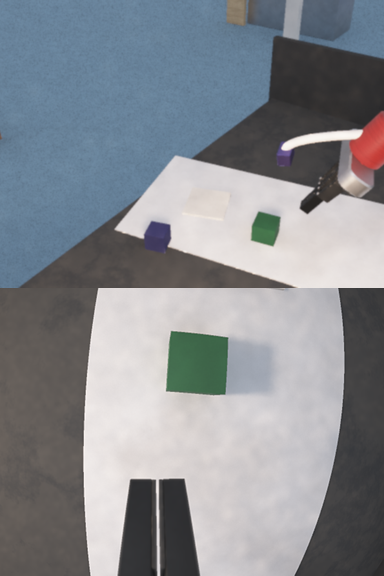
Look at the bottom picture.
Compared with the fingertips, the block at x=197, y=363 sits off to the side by 3.1 cm right.
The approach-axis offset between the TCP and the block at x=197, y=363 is 10.0 cm.
